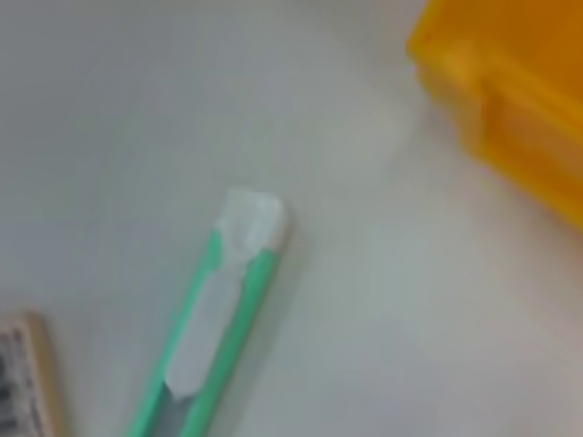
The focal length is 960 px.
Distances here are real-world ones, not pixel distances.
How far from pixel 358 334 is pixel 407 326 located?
0.44 inches

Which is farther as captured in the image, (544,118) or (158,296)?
(158,296)

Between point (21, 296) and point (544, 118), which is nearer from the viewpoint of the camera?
point (544, 118)

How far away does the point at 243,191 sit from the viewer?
225 millimetres

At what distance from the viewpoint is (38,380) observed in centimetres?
21.0

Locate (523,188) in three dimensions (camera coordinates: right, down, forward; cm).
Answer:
(4.8, -0.6, 20.0)

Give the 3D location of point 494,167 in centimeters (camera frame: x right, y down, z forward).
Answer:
(4.3, -1.1, 20.1)

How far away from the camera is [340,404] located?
0.215 meters

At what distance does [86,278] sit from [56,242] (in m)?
0.012

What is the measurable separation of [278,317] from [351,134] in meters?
0.047

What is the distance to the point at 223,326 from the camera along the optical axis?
0.211m

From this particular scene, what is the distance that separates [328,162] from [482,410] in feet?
0.216

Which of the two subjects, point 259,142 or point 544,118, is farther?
point 259,142

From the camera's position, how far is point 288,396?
216 millimetres

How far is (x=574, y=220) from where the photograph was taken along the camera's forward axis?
0.198 m

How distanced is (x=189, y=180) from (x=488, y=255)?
7.2 cm

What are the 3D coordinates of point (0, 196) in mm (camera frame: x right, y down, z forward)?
(-69, -5, 230)

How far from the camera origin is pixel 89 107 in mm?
233

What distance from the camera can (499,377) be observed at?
0.214m

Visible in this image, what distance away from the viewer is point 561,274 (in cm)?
21.8

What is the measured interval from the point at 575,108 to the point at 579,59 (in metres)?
0.069
